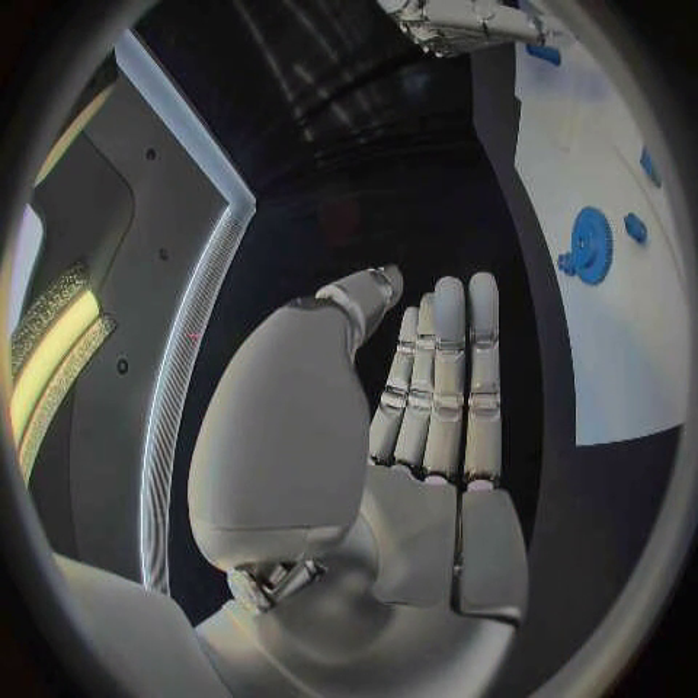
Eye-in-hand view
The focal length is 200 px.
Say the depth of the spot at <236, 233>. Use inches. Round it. It's about 47 in away.
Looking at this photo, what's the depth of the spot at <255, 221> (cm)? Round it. Looks like 121 cm.
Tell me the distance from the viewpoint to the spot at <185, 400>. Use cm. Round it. 111 cm from the camera.
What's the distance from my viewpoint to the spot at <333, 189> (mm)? 925 mm, roughly.
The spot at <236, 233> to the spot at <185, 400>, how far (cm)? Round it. Roughly 106 cm in a straight line.
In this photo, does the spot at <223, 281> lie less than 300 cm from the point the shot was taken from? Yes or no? Yes
